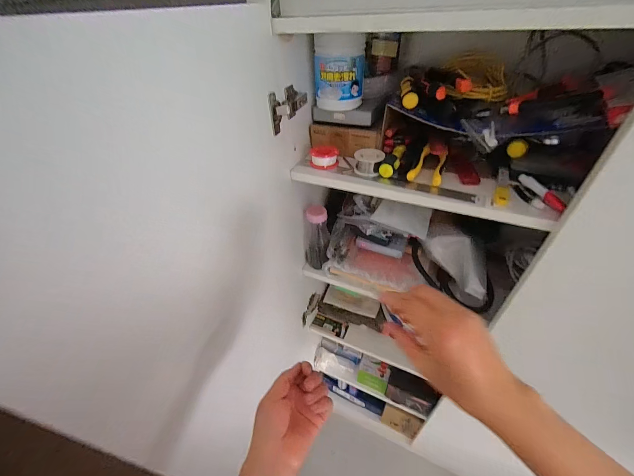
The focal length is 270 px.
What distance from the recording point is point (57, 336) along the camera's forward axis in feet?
0.733

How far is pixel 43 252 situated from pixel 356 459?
146.3 centimetres

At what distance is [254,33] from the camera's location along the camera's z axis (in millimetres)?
353

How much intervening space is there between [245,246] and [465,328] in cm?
31.3

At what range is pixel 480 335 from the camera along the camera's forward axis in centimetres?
23.4

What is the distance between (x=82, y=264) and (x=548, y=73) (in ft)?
2.265

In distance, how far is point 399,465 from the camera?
1.188 metres

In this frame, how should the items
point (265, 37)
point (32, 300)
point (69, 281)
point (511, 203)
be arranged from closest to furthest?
1. point (32, 300)
2. point (69, 281)
3. point (265, 37)
4. point (511, 203)

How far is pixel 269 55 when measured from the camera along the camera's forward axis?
385 millimetres

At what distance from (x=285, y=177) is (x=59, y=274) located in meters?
0.355

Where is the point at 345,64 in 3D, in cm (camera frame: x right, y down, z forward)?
(4.8, -28.4, 45.0)

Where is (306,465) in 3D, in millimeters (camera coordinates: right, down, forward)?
(-46, 1009, 1216)

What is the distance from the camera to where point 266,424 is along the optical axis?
305mm

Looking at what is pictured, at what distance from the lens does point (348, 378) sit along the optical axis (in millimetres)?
1021

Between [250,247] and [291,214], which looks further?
[291,214]

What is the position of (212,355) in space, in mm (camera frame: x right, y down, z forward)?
(-148, 166, 389)

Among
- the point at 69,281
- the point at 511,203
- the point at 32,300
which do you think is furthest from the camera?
the point at 511,203

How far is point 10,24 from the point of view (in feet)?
0.507

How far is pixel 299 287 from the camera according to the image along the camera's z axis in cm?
70.0

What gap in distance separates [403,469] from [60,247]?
4.902ft

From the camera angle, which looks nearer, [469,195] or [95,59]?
[95,59]

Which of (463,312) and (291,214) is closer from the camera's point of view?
(463,312)

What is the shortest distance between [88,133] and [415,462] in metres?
1.539
